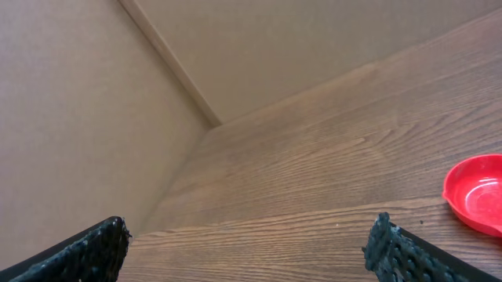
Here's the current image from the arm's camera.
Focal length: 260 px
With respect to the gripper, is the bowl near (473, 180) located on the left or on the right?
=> Right
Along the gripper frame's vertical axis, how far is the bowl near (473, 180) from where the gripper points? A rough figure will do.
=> 2 inches down
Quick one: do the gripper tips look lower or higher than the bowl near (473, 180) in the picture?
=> Lower
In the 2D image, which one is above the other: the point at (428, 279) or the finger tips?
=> The finger tips
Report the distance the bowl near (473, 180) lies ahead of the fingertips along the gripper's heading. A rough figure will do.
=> 4 inches
